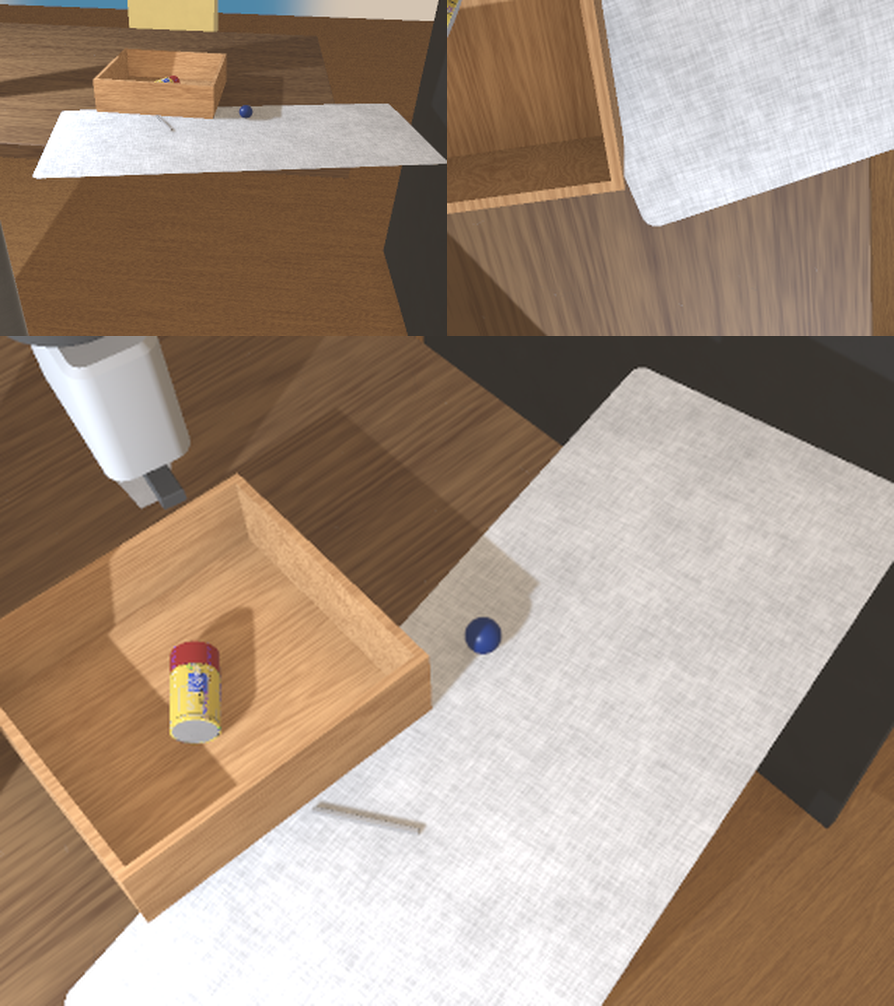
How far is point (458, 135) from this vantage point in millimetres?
457

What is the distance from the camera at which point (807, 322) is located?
0.543 metres

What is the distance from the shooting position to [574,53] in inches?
17.32

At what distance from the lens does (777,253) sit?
20.28 inches

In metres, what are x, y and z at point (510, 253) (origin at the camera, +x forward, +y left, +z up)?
(0.502, 0.109, -0.058)

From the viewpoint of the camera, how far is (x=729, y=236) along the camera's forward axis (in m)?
0.507

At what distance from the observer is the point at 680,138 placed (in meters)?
0.472

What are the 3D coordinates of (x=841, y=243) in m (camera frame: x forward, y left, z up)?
(0.514, -0.113, -0.050)

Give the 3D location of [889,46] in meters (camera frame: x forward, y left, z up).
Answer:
(0.455, -0.124, 0.069)

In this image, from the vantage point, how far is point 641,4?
433mm

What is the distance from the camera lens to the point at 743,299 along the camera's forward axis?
1.741 feet

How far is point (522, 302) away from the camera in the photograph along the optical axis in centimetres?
52.1
